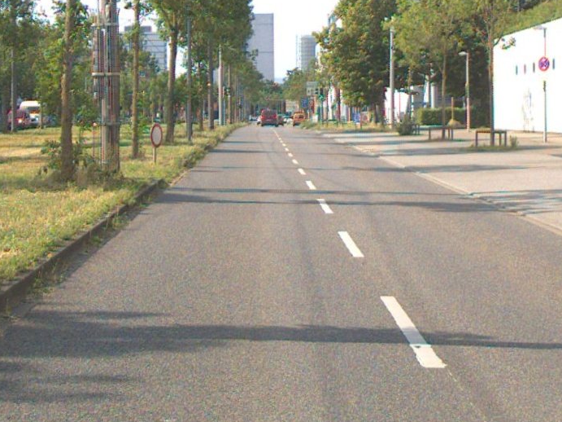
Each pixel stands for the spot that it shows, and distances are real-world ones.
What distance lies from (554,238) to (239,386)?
940 cm

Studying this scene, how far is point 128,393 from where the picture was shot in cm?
716

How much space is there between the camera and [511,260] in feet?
44.6

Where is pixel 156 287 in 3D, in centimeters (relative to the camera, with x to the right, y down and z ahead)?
(-105, 61, 1110)

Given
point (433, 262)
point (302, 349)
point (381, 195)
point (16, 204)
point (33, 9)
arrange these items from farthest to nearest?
point (33, 9)
point (381, 195)
point (16, 204)
point (433, 262)
point (302, 349)

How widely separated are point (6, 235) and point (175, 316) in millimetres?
4261

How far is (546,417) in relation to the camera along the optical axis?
6.77m

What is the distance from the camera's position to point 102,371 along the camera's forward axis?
766 centimetres

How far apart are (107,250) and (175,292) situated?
323cm

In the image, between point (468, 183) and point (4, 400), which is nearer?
point (4, 400)

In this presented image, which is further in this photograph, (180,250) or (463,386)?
(180,250)

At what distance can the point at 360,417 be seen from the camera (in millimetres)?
6607

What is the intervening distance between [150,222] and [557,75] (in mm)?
52014

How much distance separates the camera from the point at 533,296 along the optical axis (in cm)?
1092

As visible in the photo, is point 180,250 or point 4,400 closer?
point 4,400

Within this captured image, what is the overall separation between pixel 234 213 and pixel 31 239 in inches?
259

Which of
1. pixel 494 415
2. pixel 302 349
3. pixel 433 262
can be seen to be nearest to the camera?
pixel 494 415

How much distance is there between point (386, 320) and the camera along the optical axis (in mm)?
9590

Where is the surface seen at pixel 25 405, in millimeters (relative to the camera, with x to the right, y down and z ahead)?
(-1309, 944, 6791)

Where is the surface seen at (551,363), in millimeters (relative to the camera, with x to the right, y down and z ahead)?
(1647, 879, 8121)

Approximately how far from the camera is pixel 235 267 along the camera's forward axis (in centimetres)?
1257

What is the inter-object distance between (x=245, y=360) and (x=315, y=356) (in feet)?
1.44

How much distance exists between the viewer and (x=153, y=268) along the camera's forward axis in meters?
12.4
